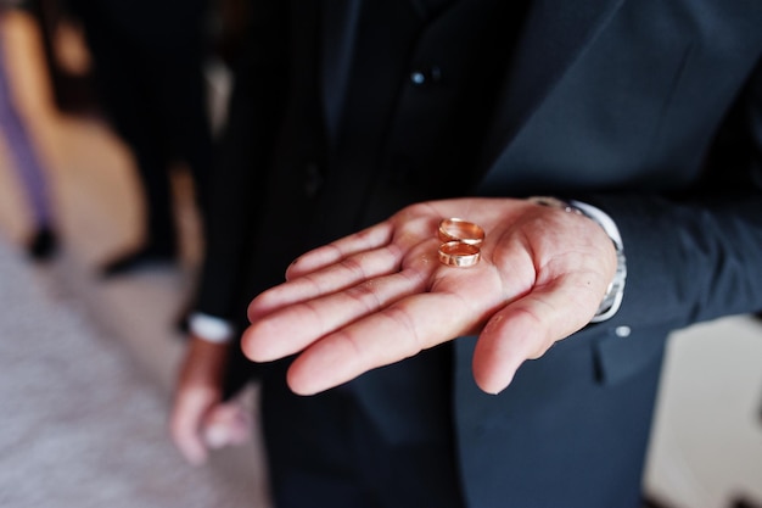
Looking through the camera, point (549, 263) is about 0.763 meters away.
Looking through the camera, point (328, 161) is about 0.980 meters away.
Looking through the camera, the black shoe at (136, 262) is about 2.859 meters away.
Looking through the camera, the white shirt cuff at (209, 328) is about 1.189 meters away.
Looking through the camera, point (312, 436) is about 1.075 meters away.
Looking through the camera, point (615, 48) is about 0.837 meters away.
